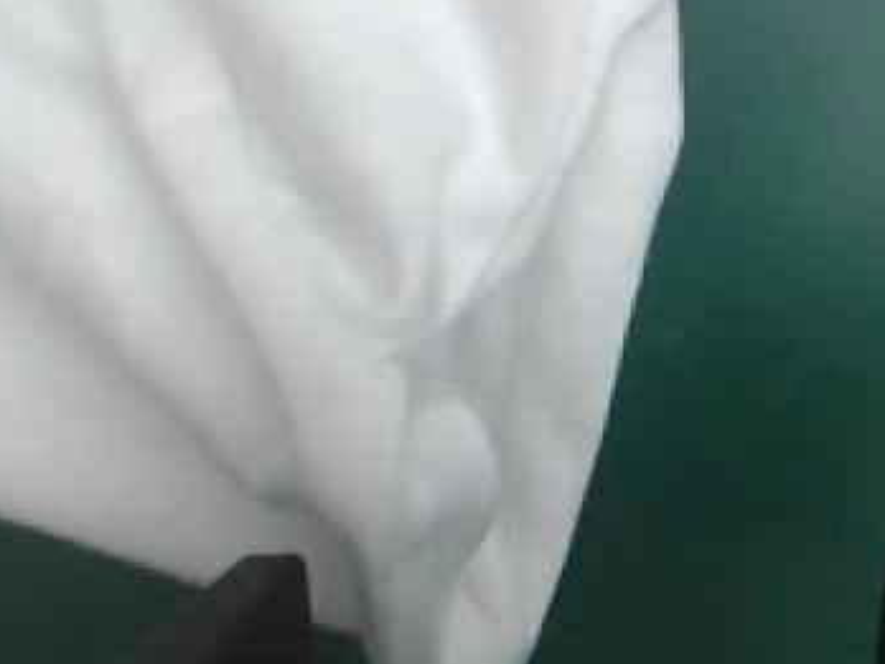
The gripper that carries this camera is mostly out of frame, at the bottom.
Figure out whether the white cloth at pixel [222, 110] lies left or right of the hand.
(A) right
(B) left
(B)
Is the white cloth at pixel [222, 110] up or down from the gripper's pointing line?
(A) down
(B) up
(B)
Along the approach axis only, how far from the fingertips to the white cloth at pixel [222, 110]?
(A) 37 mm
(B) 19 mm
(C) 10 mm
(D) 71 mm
(A)
